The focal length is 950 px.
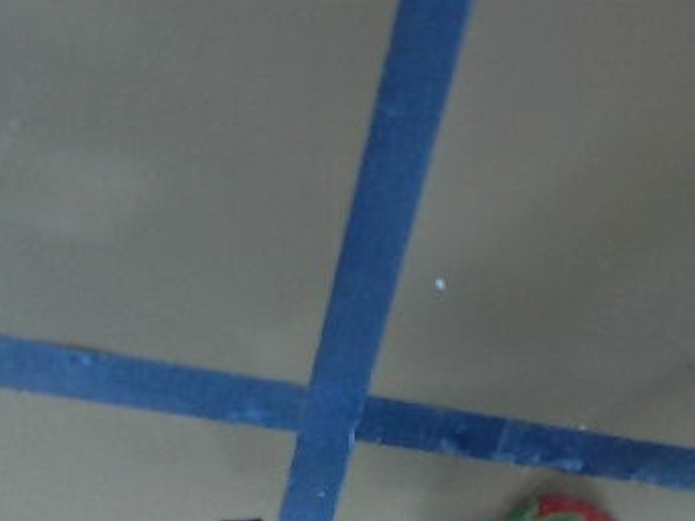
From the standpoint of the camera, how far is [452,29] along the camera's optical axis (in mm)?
131

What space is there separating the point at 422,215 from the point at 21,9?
0.060m

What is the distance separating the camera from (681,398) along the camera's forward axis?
0.160 m

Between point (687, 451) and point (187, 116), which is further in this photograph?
point (687, 451)

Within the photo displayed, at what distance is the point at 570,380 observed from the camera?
6.22 inches

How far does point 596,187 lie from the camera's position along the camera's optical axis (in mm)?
142

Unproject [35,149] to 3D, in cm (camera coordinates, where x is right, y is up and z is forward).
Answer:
(-4.2, 1.5, 13.9)

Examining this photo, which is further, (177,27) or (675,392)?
(675,392)

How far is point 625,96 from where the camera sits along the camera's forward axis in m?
0.135

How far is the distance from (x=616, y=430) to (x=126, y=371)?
0.083 meters

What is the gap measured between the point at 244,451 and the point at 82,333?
33mm

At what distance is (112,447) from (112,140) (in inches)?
2.10

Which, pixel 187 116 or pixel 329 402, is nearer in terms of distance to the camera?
pixel 187 116

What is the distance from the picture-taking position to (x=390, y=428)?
16.2 cm

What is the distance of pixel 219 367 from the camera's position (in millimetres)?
155

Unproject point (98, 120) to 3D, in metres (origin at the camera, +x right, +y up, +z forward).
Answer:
(-0.034, 0.019, 0.137)

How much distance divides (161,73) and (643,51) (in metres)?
0.067

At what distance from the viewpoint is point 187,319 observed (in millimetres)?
151

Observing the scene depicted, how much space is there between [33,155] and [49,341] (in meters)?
0.030

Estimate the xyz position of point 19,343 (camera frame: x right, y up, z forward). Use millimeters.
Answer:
(-49, -13, 153)

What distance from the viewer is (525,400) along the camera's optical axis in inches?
6.29
